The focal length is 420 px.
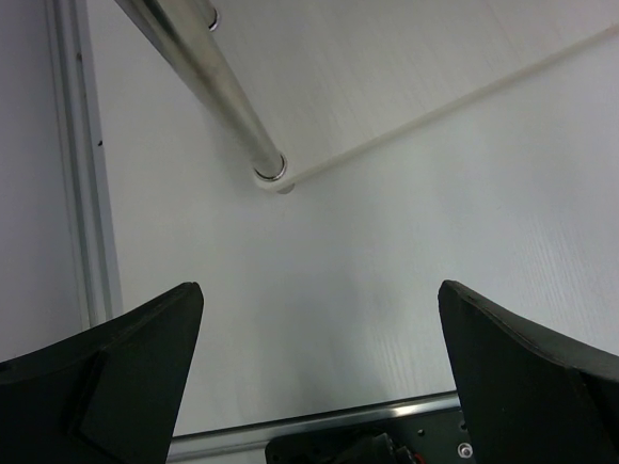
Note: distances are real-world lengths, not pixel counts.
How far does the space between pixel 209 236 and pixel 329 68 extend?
0.203 metres

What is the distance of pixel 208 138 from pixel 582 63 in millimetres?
391

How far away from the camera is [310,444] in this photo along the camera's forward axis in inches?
15.56

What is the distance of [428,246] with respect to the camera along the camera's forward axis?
0.410 metres

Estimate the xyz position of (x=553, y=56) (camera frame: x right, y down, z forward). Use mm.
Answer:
(215, -155, 363)

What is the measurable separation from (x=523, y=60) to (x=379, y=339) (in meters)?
0.286

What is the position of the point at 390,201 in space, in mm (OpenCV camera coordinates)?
(81, -31, 419)

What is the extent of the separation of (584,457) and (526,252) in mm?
373

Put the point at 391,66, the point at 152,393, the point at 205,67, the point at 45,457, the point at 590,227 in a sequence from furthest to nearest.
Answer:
the point at 590,227 > the point at 391,66 > the point at 205,67 > the point at 152,393 > the point at 45,457

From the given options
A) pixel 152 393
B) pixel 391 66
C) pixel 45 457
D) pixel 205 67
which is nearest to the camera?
pixel 45 457

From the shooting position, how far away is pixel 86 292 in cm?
46.8

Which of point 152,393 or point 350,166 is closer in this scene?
point 152,393

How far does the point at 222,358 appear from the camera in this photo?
16.50 inches

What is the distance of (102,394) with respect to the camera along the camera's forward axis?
0.085 m

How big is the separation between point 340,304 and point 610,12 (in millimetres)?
355

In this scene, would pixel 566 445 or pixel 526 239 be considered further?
pixel 526 239

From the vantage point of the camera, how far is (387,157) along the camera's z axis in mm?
424

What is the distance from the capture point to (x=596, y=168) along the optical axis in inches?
15.83

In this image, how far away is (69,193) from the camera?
48.3 centimetres

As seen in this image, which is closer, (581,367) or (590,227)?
(581,367)

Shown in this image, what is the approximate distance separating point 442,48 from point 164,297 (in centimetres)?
34.4

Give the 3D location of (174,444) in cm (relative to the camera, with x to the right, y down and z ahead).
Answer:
(-13.6, 21.4, 41.4)

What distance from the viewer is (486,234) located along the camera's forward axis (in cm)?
40.5
